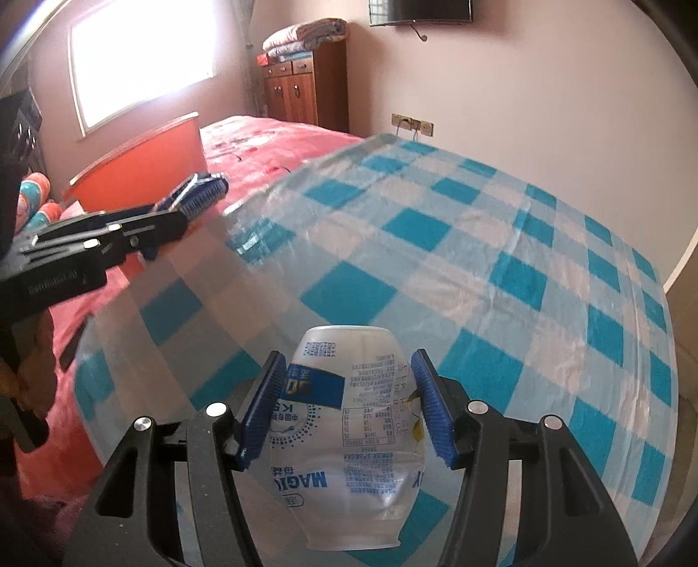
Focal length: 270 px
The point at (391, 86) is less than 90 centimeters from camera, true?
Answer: no
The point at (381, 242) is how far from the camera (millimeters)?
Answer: 245 millimeters
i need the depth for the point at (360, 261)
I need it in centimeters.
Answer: 22.8 centimeters
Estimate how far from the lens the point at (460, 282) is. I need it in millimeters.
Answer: 212 millimeters
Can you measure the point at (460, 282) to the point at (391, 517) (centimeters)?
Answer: 18.4 centimeters
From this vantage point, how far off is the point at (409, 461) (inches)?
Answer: 3.3 inches
